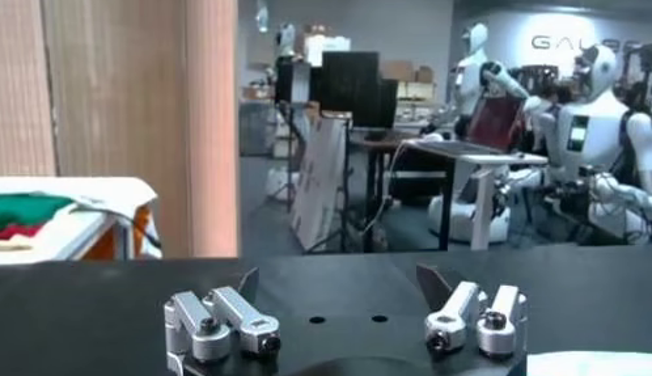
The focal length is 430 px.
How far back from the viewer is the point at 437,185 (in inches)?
158.40

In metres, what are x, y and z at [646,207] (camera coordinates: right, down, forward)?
(1.245, 0.076, 1.668)

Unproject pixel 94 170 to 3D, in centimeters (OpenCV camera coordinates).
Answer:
(-90.4, -6.7, 166.4)

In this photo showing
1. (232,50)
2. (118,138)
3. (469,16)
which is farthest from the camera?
(469,16)

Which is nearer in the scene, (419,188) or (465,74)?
(465,74)

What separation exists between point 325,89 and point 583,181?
131.7cm

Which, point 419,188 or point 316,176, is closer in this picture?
point 316,176

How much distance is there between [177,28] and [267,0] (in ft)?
15.990

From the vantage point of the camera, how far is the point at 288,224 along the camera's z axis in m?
3.358

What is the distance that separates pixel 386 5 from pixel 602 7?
9.672 ft

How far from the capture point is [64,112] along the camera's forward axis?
1.561m

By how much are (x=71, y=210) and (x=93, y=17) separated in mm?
1054

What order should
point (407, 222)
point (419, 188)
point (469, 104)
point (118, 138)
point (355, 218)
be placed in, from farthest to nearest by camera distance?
1. point (419, 188)
2. point (407, 222)
3. point (469, 104)
4. point (355, 218)
5. point (118, 138)

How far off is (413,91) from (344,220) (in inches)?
172.96

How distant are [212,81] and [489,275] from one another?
1268 mm

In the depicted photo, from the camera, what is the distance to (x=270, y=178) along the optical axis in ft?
13.301

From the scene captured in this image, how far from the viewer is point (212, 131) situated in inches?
63.70

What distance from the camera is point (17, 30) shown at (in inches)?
58.69

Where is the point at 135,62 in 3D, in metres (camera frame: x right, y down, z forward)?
(-0.752, -0.495, 1.667)

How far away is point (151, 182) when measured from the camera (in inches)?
71.39

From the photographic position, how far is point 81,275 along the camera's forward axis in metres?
0.564

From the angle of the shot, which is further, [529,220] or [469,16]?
[469,16]

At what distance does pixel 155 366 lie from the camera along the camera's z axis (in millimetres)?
398
